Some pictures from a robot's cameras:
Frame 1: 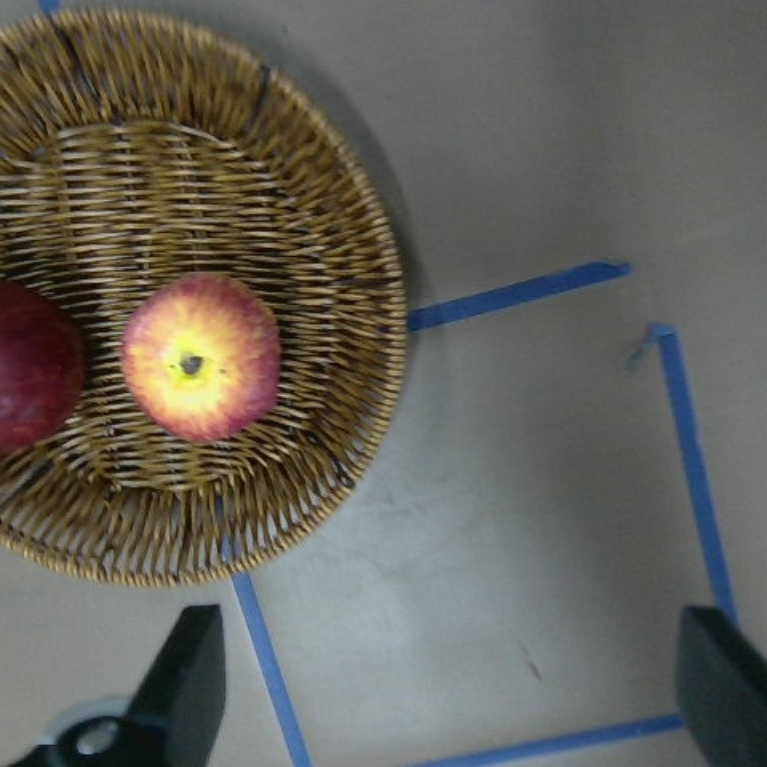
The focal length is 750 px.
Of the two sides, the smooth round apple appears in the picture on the left.
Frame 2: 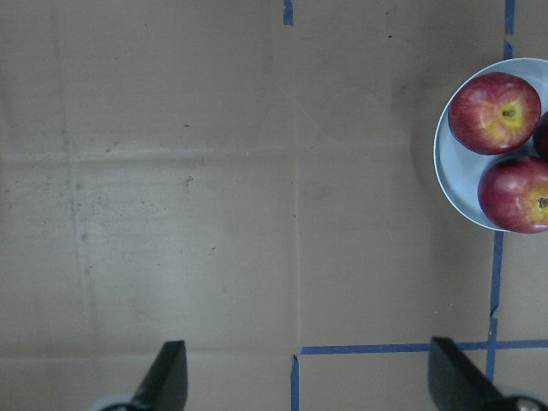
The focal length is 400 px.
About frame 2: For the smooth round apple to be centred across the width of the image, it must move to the left.
